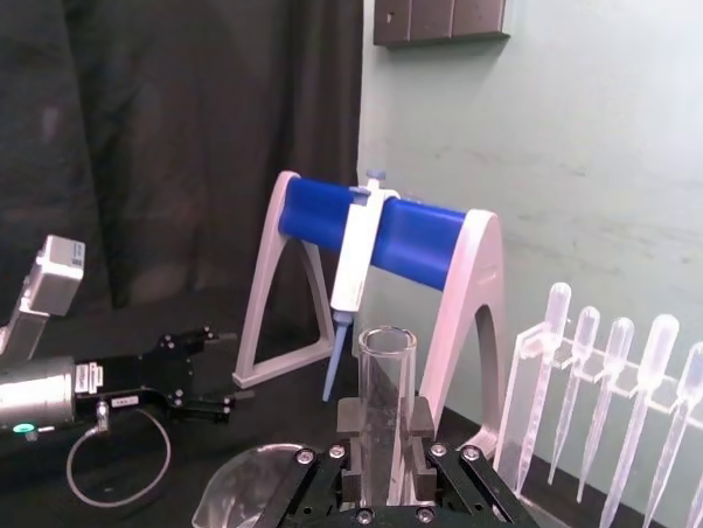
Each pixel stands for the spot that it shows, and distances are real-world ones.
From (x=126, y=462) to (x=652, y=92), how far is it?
772mm

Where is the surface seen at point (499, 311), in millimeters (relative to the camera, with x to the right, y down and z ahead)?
(136, 44, 424)

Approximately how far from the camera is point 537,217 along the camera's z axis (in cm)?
75.3

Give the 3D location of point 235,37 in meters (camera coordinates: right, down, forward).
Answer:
(-0.202, -0.392, 0.792)

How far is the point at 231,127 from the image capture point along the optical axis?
0.840m

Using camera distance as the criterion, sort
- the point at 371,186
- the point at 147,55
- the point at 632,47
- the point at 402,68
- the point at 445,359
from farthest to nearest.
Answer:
1. the point at 402,68
2. the point at 147,55
3. the point at 632,47
4. the point at 371,186
5. the point at 445,359

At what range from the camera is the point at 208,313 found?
31.68 inches

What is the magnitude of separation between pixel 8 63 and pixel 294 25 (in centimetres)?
45.4

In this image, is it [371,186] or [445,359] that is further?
[371,186]

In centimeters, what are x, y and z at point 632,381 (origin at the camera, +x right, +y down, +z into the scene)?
(19.6, 8.2, 31.9)

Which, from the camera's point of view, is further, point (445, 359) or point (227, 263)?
point (227, 263)

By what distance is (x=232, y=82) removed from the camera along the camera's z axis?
0.815 metres

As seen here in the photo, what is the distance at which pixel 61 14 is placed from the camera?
618mm

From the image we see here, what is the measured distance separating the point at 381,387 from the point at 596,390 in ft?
2.427

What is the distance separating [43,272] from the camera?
30.0cm

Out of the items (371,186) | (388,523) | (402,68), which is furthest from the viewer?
(402,68)

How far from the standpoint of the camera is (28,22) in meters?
0.599

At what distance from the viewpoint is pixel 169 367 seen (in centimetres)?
42.8

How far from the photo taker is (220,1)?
0.757 m

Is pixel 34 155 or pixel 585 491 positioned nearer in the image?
pixel 585 491

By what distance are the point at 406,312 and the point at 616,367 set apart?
0.681 meters

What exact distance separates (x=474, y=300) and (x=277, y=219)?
282 mm

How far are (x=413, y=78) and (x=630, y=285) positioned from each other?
518mm
